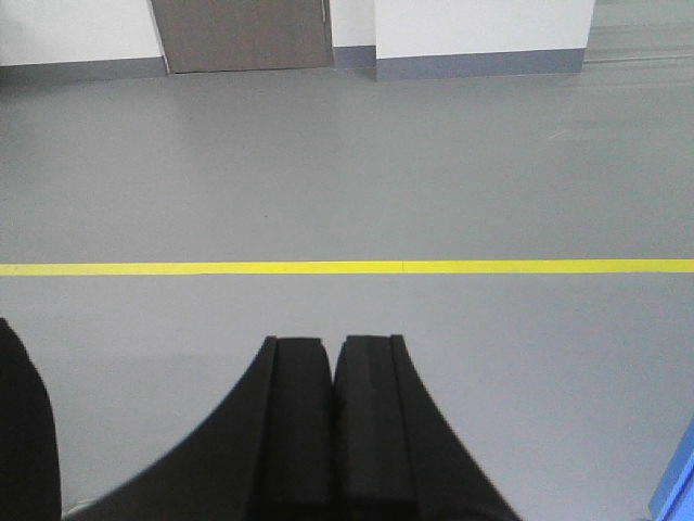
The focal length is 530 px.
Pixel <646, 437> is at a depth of 40.4 in.
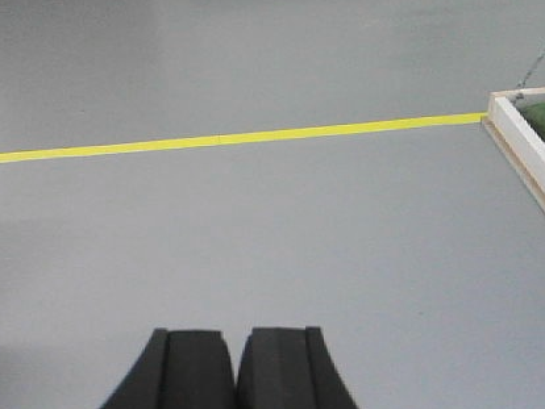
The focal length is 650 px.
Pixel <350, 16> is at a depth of 103.1 in.
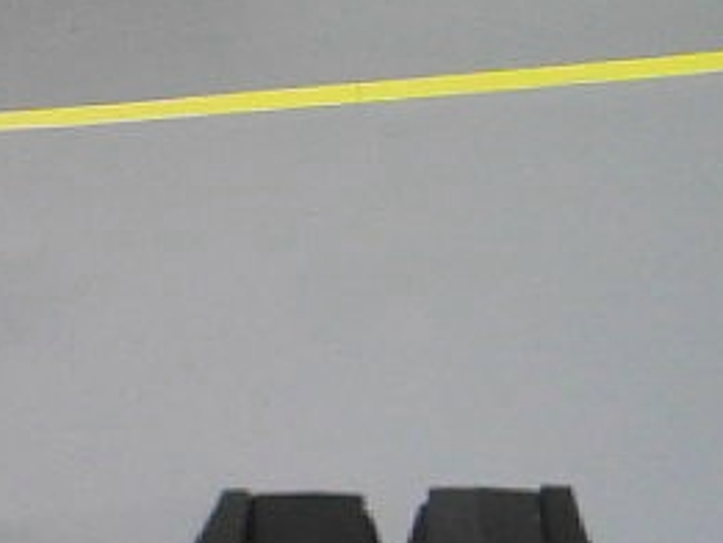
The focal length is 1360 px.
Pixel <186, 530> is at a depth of 50.2 in.
